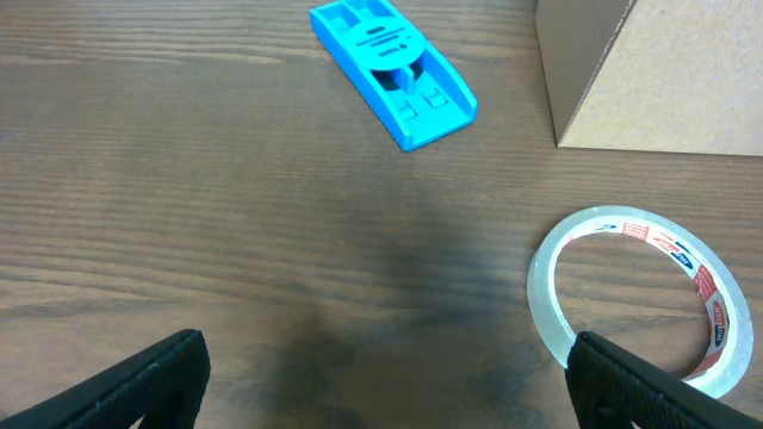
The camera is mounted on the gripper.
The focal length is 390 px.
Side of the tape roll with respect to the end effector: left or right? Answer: right
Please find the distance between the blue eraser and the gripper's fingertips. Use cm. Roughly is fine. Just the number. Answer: 19
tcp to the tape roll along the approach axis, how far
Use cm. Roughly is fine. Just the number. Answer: 4
